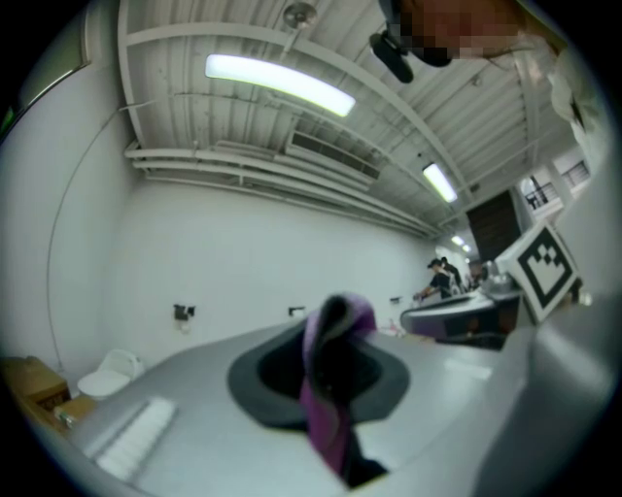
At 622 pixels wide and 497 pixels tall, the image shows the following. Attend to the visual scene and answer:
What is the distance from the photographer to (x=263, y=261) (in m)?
1.540

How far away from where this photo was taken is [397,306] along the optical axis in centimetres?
221.6

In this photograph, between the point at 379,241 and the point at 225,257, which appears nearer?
the point at 225,257

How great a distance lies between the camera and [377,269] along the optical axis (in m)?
2.277

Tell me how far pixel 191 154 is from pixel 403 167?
2441mm

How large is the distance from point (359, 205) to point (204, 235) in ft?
6.748

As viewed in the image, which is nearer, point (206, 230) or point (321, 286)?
point (206, 230)

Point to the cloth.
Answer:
(326, 421)

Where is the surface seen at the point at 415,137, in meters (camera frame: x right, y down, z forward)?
(1.308, -1.419, 1.350)

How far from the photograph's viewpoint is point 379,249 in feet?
8.080

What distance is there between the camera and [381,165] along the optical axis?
1.807 metres

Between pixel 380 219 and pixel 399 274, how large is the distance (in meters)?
1.103

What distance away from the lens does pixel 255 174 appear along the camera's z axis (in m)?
1.455

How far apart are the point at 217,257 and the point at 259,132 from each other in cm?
146.5

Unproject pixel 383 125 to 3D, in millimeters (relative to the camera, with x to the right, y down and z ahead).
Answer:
(838, -1455, 1315)

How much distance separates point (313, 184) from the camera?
175.5cm

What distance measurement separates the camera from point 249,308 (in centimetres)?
131.7

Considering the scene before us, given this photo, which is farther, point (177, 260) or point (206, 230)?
point (206, 230)
